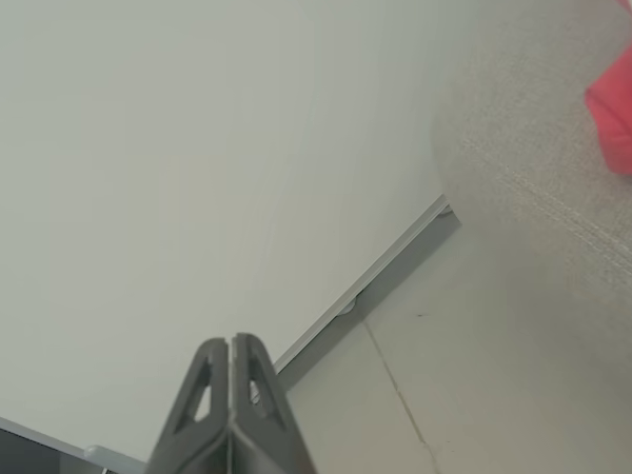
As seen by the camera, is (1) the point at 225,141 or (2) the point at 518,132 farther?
(1) the point at 225,141

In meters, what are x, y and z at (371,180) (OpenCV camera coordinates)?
(0.074, -0.076, 0.763)

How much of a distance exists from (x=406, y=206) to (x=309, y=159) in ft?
0.55

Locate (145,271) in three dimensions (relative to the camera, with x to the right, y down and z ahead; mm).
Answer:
(-247, 48, 727)

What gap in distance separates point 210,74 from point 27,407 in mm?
608

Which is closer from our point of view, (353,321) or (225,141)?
(225,141)

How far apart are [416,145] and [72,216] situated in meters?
0.48

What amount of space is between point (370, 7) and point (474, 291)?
391 millimetres

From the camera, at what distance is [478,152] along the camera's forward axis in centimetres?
36.7

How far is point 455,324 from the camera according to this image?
0.75m

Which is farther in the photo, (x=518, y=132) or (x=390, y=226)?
(x=390, y=226)

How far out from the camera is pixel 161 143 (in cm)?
65.8

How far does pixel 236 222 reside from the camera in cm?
73.5

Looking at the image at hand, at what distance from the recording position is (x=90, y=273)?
2.310ft

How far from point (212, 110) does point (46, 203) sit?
0.816 ft

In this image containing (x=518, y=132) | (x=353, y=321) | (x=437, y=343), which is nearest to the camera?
(x=518, y=132)

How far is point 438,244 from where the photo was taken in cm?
86.8

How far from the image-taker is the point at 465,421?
2.119 ft

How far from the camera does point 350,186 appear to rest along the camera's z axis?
75.8 cm

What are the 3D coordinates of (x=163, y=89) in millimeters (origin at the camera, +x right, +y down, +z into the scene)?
(-184, -179, 631)

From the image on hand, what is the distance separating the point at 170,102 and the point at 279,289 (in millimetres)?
319

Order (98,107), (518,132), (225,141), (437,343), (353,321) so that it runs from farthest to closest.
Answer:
(353,321), (437,343), (225,141), (98,107), (518,132)

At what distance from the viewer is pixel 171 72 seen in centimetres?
62.7
